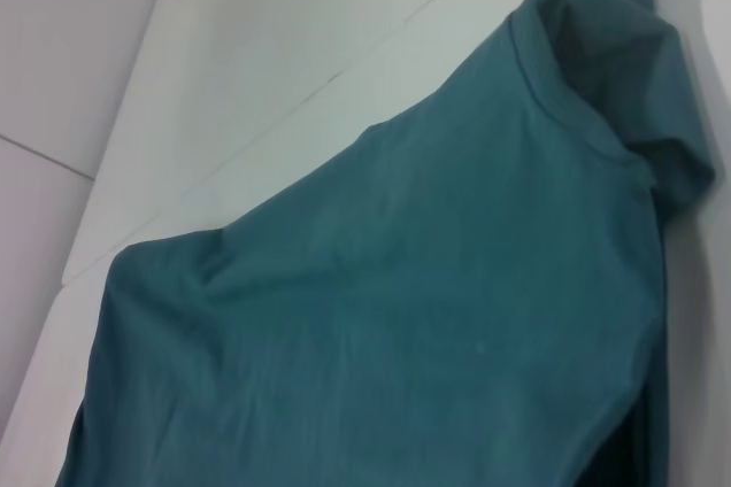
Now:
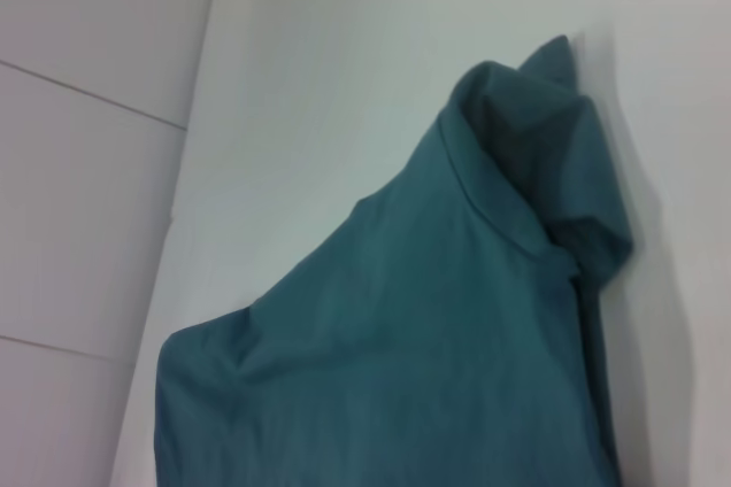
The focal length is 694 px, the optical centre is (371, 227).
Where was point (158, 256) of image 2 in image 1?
[39, 323]
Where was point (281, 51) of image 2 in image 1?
[215, 135]
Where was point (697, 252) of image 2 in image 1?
out of view
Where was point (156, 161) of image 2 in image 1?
[54, 212]
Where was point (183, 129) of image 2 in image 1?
[90, 178]
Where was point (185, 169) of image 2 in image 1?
[86, 229]
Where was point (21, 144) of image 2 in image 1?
out of view
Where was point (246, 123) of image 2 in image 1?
[164, 206]
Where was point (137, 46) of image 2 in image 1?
[50, 81]
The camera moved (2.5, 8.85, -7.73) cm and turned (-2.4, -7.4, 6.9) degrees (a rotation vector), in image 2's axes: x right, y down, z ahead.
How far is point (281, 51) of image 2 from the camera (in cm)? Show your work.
Same point in image 1: (215, 135)
Lens distortion: small
Without the rotation = (215, 135) rotated by (2.4, 7.4, -6.9) degrees = (295, 121)
Disparity in y = 121 - 51 = 70 px
Pixels from centre = 121 - 227 = -106 px
Depth = (focal length * move down - pixels from centre * move ahead) / disparity = (694 * 8.85 - (-106) * (-7.73)) / 70 = (6141.9 - 819.38) / 70 = 5322.52 / 70 = 76.0 cm
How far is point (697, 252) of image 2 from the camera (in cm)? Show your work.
Same point in image 1: out of view, so can't triangulate
Depth ~ 23.5 cm
